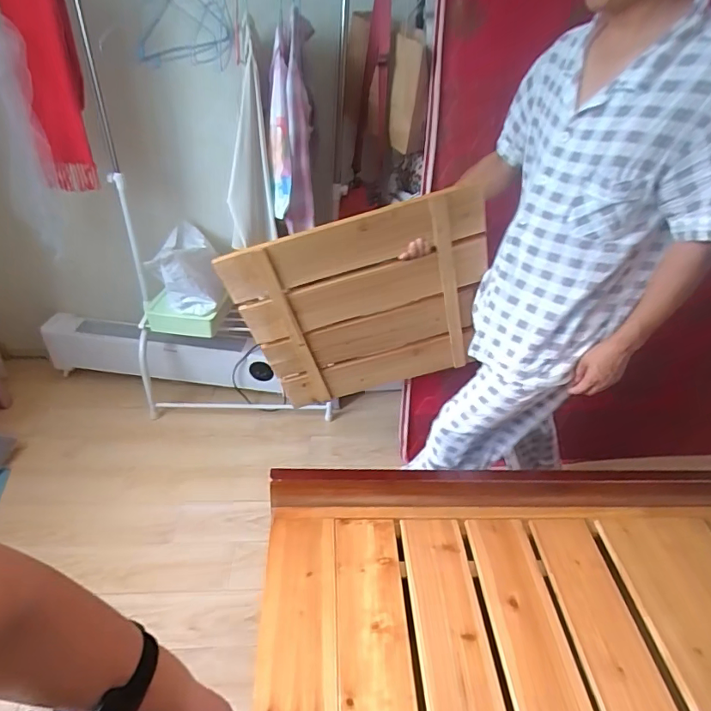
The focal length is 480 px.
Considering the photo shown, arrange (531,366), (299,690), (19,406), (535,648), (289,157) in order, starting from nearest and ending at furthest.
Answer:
(299,690), (535,648), (531,366), (289,157), (19,406)

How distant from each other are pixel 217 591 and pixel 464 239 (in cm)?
113.8

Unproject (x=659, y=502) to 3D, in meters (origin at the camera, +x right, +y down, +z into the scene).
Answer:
(0.738, 0.358, 1.163)

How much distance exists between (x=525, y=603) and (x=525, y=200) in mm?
814

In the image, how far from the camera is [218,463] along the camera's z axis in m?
1.665

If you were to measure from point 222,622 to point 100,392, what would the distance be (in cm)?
104.3

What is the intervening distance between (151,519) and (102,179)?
3.376 ft

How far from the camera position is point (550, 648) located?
88.6 cm

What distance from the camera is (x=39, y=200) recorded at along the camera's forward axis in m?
1.441

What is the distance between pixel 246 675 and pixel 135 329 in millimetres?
1190

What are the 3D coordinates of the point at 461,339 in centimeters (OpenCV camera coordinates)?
(31.6, -4.7, 142.6)

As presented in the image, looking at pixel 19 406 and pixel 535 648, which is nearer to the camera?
pixel 535 648

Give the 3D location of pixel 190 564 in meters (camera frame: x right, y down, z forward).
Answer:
(-0.464, 0.588, 1.344)

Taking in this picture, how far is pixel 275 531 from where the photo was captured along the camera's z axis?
1024mm

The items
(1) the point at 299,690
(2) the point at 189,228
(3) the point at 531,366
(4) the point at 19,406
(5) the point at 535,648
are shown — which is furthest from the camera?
(4) the point at 19,406

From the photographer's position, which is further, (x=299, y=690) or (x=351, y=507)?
(x=351, y=507)

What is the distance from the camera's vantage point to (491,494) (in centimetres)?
111.8

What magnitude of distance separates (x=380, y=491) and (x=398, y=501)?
5.1 cm

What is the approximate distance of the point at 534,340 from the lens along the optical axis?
100.3 centimetres

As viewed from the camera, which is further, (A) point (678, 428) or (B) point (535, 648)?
(A) point (678, 428)

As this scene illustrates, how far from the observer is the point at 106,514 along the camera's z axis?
147.8cm

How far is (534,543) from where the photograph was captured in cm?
107.5

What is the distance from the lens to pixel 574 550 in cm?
106.4
